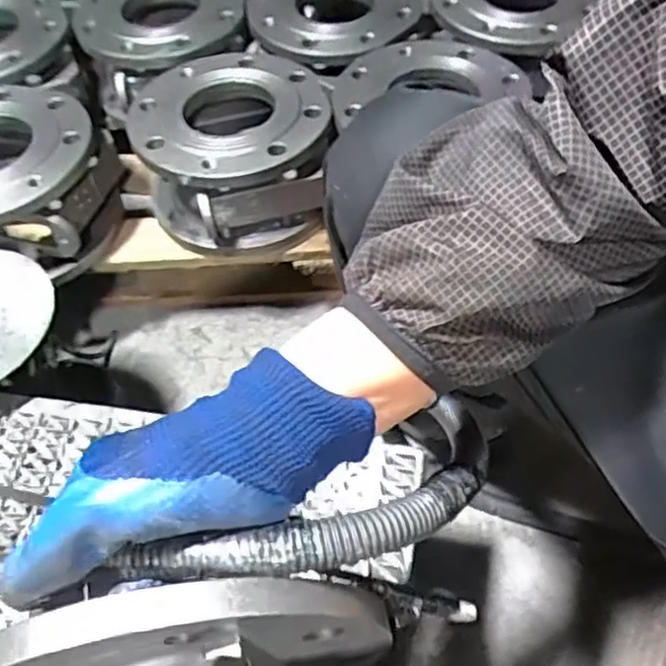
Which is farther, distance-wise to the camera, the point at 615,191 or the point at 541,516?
the point at 541,516

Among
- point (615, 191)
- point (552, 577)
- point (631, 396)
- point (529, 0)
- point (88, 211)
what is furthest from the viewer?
point (529, 0)

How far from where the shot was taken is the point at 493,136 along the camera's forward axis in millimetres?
289

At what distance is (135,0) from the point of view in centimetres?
77.3

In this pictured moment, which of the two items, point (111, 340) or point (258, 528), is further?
point (111, 340)

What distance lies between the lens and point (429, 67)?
2.490 feet

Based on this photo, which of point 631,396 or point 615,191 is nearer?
point 615,191

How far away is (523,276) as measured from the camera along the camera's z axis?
266mm

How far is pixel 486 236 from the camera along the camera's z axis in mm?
270

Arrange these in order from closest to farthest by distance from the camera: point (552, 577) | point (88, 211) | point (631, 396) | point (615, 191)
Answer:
point (615, 191) < point (631, 396) < point (552, 577) < point (88, 211)

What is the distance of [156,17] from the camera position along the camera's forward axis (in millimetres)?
844

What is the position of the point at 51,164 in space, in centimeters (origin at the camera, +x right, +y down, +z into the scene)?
(-27.4, -16.4, 66.2)

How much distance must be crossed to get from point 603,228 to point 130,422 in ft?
1.363

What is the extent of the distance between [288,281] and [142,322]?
21.8 cm

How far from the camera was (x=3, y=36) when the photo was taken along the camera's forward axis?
0.811 metres

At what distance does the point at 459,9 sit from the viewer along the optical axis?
2.709 feet

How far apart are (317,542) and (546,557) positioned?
18.48 inches

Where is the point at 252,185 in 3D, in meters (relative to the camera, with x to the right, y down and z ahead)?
(-0.082, -0.150, 0.688)

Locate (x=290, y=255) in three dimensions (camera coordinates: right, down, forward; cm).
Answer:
(-4.9, -8.8, 77.1)

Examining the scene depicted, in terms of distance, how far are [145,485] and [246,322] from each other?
0.621 m

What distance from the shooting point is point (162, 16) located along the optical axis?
0.851 meters

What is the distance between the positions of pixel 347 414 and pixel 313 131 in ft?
1.615

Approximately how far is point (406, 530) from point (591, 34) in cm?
21.2
